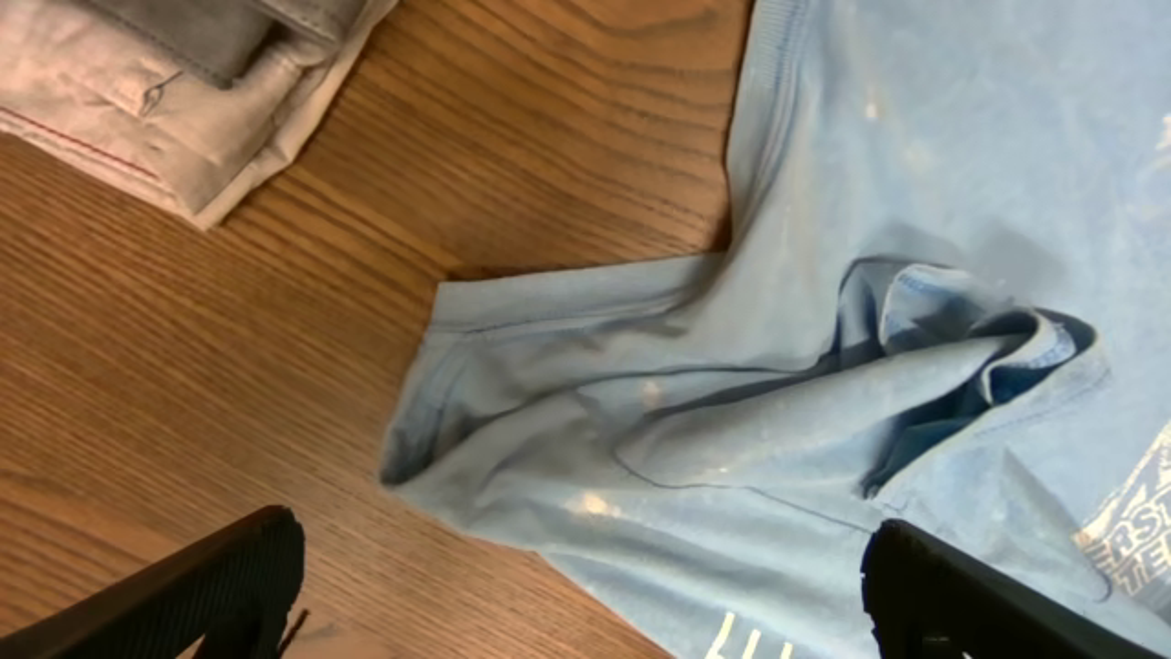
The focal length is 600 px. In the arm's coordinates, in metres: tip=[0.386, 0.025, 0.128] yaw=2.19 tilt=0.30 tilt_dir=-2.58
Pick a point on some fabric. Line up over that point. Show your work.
Fabric: pixel (677, 418)
Spot straight below the gripper: (578, 366)
Error right in the image ~ 0.037 m
Error up in the image ~ -0.018 m
Image right, in the arm's axes = (cos(yaw), sin(yaw)) = (cos(2.19), sin(2.19)) = (-0.580, 0.814)
Image up, in the arm's axes = (-sin(yaw), cos(yaw)) = (-0.814, -0.580)
Move = error right * image right + error up * image up = 0.037 * (-0.580, 0.814) + (-0.018) * (-0.814, -0.580) = (-0.007, 0.041) m
Goal = tip + move = (0.386, 0.025) + (-0.007, 0.041) = (0.379, 0.066) m
Length of the move = sqrt((-0.007)**2 + 0.041**2) = 0.042 m
Already lined up (within 0.02 m)? 0.042 >= 0.02, so no
